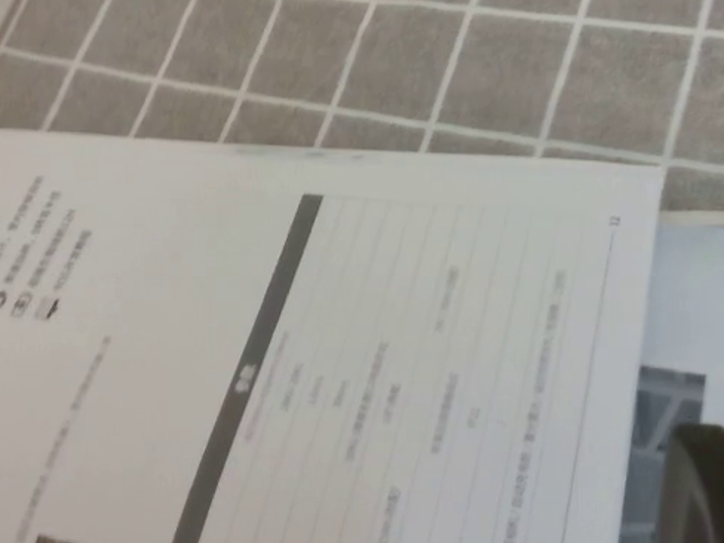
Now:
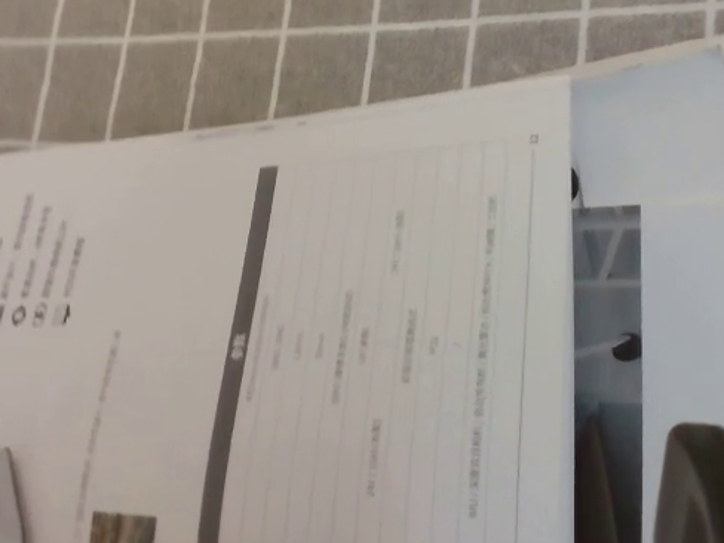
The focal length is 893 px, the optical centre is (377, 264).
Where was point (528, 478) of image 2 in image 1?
out of view
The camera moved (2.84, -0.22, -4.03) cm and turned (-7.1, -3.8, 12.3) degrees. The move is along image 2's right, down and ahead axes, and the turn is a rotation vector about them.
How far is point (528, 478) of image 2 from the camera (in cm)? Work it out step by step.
In image 1: out of view, so can't triangulate
Depth by eye ≈ 27.3 cm
